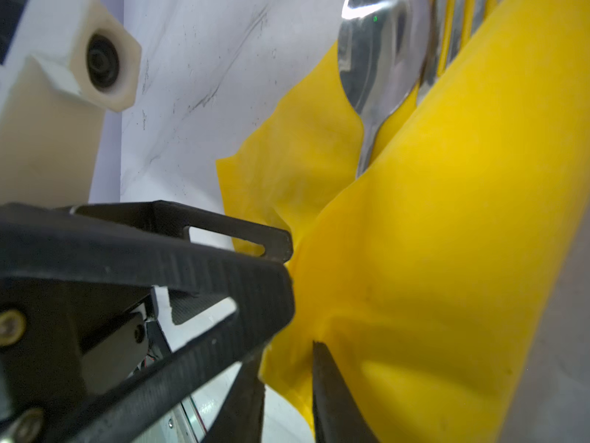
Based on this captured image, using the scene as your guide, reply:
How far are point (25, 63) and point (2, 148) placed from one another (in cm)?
2.5

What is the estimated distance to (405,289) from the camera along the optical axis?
3.41 inches

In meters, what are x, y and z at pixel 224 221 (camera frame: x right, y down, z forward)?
(-0.039, 0.000, 0.134)

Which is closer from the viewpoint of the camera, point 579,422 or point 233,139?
point 579,422

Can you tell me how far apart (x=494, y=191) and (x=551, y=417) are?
0.059m

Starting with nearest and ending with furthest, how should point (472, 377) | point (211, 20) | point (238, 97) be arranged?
point (472, 377)
point (238, 97)
point (211, 20)

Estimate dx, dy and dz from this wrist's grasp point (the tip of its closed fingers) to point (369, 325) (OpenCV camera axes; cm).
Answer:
(3.3, -1.1, 0.1)

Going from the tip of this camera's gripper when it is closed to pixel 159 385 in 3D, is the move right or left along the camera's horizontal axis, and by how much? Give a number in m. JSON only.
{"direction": "left", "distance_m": 0.027}

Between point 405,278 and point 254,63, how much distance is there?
146 millimetres

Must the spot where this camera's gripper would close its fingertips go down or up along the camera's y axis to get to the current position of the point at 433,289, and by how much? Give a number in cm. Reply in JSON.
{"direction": "up", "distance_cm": 2.8}

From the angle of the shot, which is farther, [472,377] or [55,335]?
[472,377]

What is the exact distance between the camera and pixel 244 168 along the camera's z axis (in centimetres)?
16.0

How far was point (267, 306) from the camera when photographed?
63mm

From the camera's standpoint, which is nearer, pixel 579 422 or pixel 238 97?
pixel 579 422

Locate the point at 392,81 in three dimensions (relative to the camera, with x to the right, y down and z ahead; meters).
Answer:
(0.035, -0.047, 0.089)

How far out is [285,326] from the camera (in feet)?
0.211

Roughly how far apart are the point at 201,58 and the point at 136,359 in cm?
21.4

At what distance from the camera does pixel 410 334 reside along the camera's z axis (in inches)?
3.44

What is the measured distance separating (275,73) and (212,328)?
13.2 cm

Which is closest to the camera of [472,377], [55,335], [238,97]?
[55,335]

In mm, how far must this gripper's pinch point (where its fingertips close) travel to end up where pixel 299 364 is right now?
8

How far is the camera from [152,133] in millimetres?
322

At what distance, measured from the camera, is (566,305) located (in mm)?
68

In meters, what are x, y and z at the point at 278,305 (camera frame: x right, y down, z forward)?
(-0.004, 0.020, 0.063)

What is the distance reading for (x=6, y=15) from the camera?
0.069m

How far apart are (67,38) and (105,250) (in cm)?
6.6

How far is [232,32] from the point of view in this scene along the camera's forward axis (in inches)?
6.75
